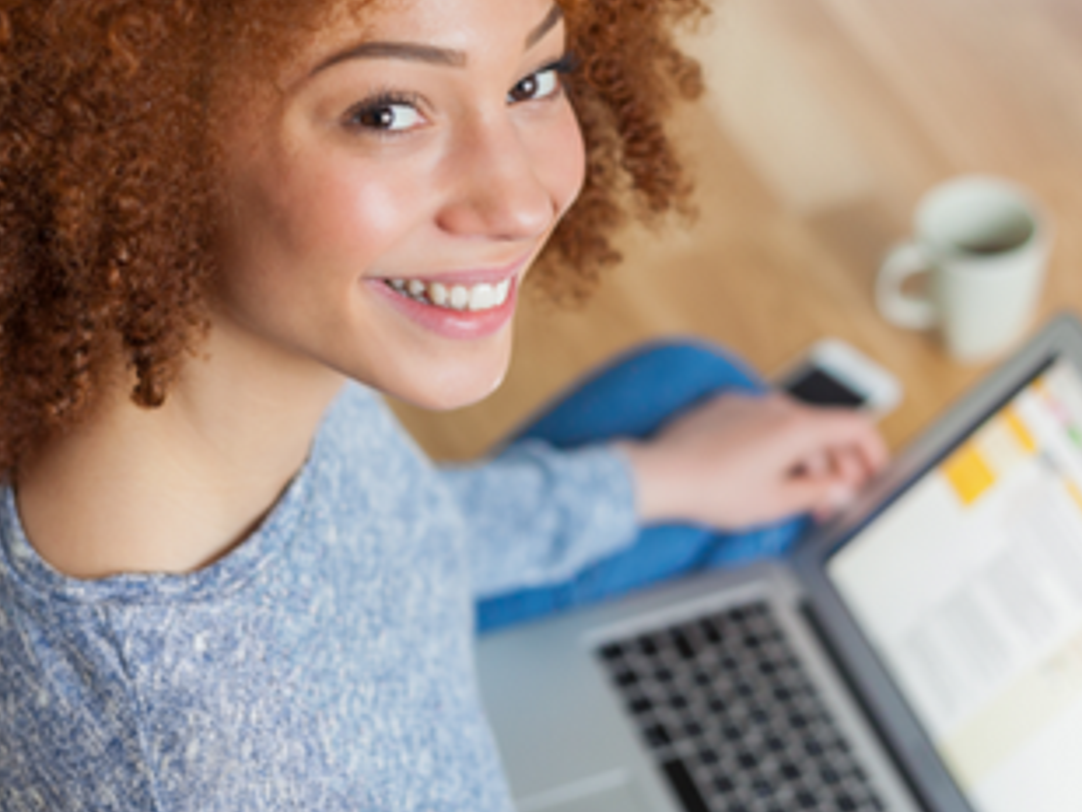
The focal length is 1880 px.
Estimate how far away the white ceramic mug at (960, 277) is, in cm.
193.3
